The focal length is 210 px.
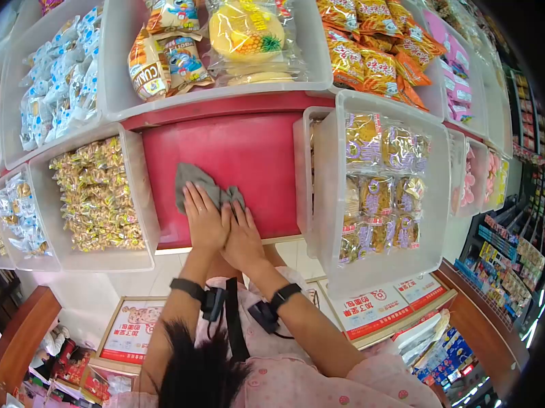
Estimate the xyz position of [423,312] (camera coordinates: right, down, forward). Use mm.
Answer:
(1043, 677, 982)

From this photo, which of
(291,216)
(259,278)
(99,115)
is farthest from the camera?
(291,216)

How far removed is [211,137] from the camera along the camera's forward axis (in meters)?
0.429

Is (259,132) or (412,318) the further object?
(412,318)

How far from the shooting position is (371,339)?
0.891 meters

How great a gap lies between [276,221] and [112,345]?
131.3cm

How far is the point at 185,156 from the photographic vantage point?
0.433 meters

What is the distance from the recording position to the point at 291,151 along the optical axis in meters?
0.474

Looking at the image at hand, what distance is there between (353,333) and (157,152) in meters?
1.272

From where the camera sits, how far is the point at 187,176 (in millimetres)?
439

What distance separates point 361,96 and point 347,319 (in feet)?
4.029

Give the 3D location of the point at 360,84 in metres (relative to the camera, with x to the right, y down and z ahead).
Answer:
(0.154, -0.200, 0.289)

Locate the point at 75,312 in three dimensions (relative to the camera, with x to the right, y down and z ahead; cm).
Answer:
(-196.6, 110.0, 118.9)

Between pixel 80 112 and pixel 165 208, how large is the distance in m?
0.309

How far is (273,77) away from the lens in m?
0.264

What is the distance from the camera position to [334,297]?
128.1 cm

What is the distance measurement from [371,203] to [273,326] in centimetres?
29.5

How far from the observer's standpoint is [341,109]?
0.809 feet

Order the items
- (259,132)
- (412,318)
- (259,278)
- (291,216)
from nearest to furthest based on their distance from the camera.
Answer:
1. (259,278)
2. (259,132)
3. (291,216)
4. (412,318)

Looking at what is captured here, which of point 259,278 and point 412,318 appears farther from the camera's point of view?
point 412,318

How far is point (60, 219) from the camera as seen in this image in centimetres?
31.6

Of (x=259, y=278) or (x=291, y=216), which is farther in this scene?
(x=291, y=216)

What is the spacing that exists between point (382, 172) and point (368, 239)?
12.2cm
